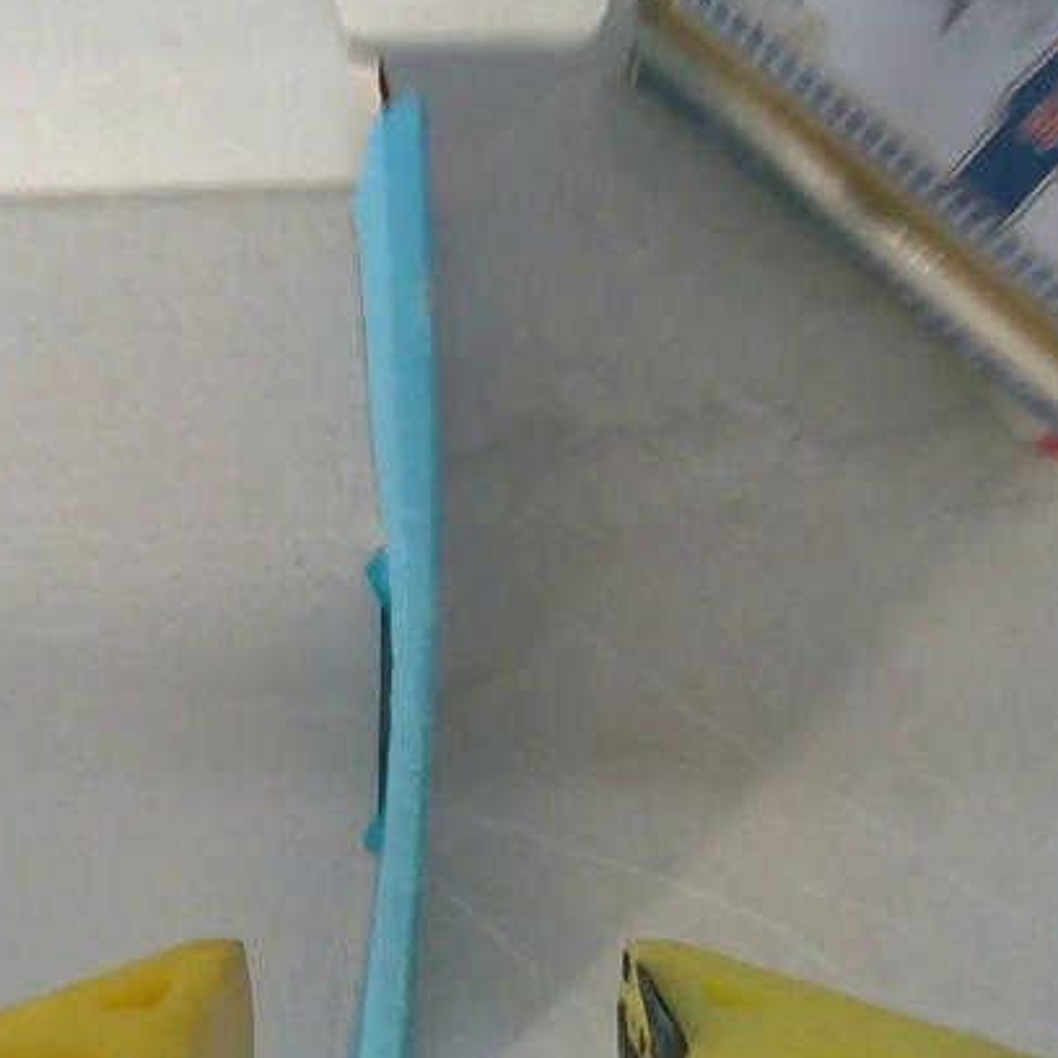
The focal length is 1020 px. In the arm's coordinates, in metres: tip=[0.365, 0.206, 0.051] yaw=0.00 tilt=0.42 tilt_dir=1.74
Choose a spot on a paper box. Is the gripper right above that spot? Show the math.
Paper box: at (6, 483)
Spot straight below the gripper: (457, 864)
Error right in the picture ≈ -0.060 m
Error up in the picture ≈ 0.051 m
Picture right, in the arm's axes = (cos(yaw), sin(yaw)) = (cos(0.00), sin(0.00)) = (1.000, 0.000)
Picture up, in the arm's axes = (-sin(yaw), cos(yaw)) = (0.000, 1.000)
Move = error right · picture right + error up · picture up = -0.060 · (1.000, 0.000) + 0.051 · (0.000, 1.000) = (-0.060, 0.051) m
New position = tip + move = (0.365, 0.206) + (-0.060, 0.051) = (0.305, 0.257) m
Length of the move = √((-0.060)² + 0.051²) = 0.079 m
Lined up (within 0.02 m)? 0.079 ≥ 0.02, so no
